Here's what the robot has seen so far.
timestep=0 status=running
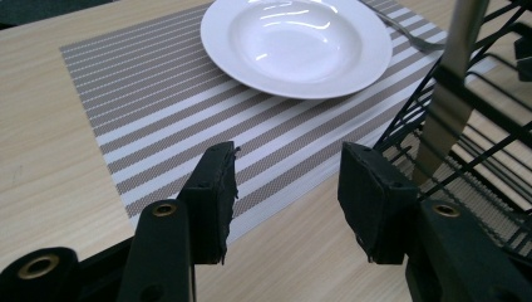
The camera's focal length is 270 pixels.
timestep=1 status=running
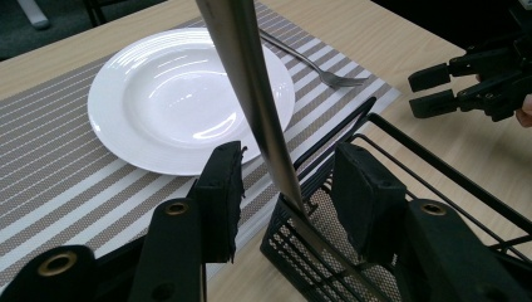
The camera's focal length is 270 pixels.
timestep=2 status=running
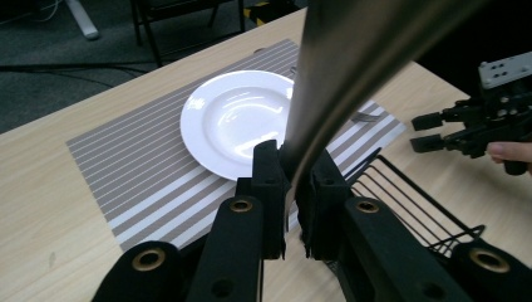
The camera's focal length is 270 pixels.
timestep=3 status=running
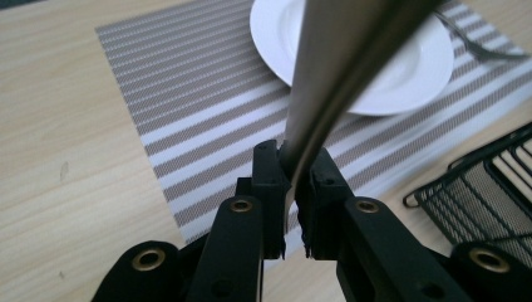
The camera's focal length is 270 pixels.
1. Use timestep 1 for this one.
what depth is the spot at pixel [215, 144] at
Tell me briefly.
27.8 centimeters from the camera.
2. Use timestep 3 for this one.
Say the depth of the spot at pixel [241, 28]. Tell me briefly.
Maybe 31.3 centimeters.
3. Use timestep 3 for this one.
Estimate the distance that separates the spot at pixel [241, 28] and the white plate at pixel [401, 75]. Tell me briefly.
About 18.4 centimeters.
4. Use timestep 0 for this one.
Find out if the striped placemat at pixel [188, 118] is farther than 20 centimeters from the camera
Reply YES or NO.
YES
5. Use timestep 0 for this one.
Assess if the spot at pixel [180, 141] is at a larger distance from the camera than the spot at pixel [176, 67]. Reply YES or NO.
NO
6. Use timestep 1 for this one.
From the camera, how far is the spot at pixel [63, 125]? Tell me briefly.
The depth is 28.6 centimeters.
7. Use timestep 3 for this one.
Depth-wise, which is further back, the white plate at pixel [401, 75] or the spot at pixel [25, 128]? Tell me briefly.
The white plate at pixel [401, 75] is the more distant one.
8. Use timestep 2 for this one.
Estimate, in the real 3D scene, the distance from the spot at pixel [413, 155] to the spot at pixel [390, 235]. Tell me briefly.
approx 42.3 centimeters
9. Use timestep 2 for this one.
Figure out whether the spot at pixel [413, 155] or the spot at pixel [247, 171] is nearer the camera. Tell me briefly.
The spot at pixel [247, 171] is closer to the camera.
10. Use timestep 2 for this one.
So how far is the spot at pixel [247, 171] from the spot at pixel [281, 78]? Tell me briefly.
Best guess: 18.3 centimeters.
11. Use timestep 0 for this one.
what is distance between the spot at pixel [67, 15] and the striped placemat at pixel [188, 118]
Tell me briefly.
Around 24.2 centimeters.
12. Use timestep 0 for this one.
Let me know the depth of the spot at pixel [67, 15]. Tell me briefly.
Somewhere near 34.5 centimeters.
